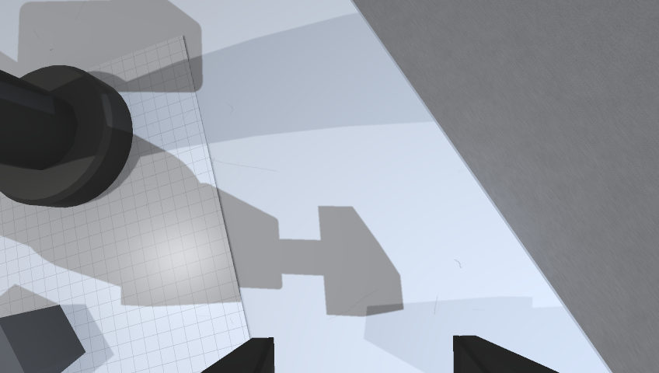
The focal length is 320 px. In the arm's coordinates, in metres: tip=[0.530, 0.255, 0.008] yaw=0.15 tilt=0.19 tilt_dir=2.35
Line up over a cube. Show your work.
Cube: at (38, 342)
Where the gripper would land: (366, 321)
Offset right in the picture ≈ -0.177 m
Offset up in the picture ≈ -0.008 m
Picture right, in the arm's axes = (cos(yaw), sin(yaw)) = (cos(0.15), sin(0.15)) = (0.989, 0.149)
Picture up, in the arm's axes = (-sin(yaw), cos(yaw)) = (-0.149, 0.989)
Move = offset right × picture right + offset up × picture up = -0.177 × (0.989, 0.149) + (-0.008) × (-0.149, 0.989) = (-0.174, -0.034) m
New position = tip + move = (0.530, 0.255) + (-0.174, -0.034) = (0.356, 0.221) m
Distance to move = √((-0.174)² + (-0.034)²) = 0.177 m
Lined up to begin with (within 0.02 m)? 0.177 ≥ 0.02, so no
